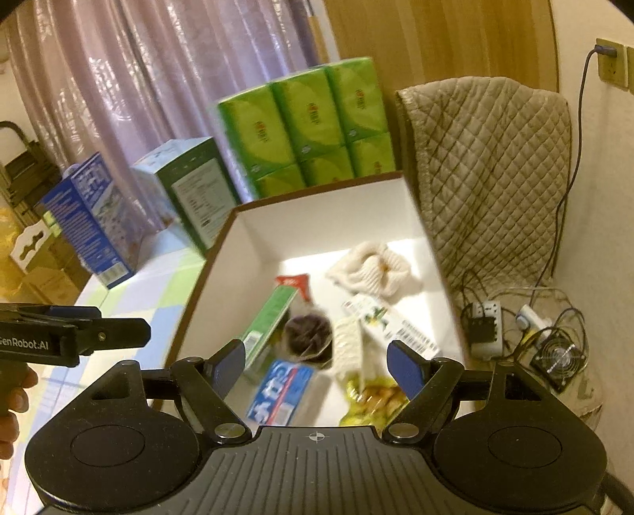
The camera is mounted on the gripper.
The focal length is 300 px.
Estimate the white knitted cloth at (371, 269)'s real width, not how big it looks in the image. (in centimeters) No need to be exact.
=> 8 cm.
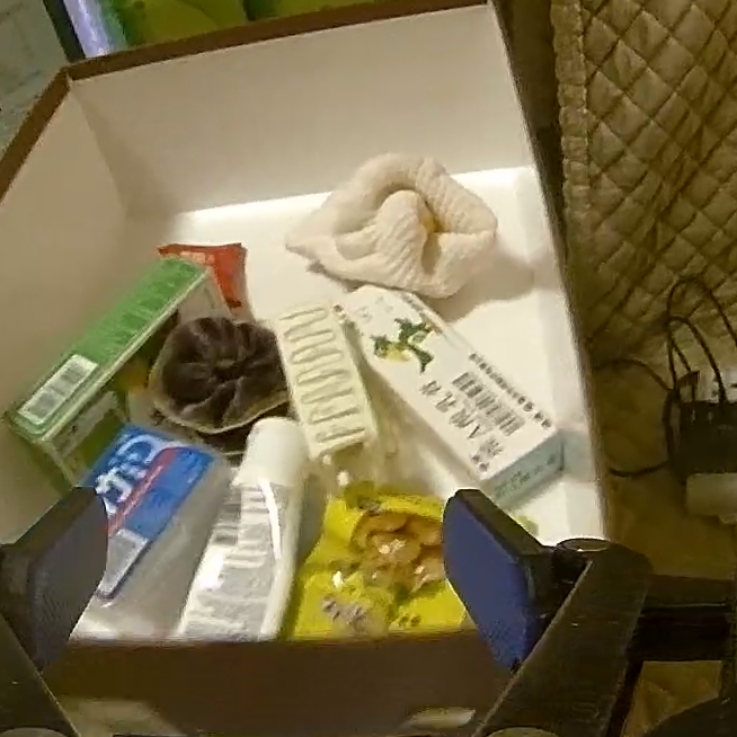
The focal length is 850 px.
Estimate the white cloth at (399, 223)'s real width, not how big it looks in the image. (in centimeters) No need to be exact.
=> 7 cm.
